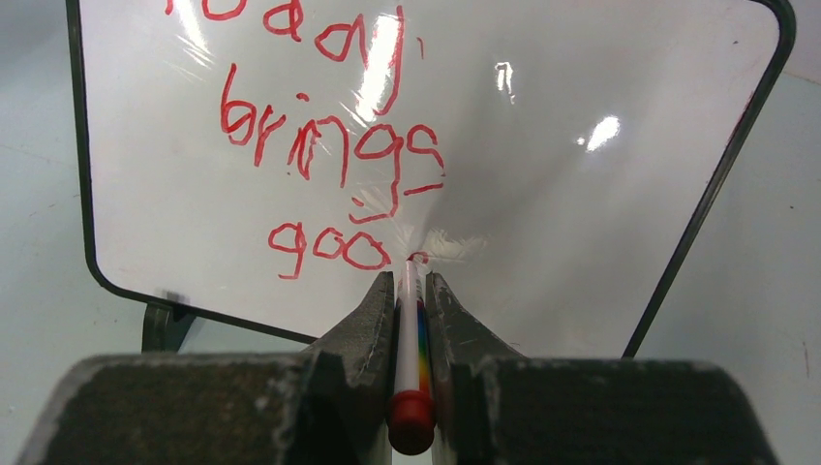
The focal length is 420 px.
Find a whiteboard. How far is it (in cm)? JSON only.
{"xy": [320, 138], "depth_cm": 19.2}
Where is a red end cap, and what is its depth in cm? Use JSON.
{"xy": [411, 421], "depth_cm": 7.6}
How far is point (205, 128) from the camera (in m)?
0.20
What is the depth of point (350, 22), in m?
0.17
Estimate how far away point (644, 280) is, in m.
0.20
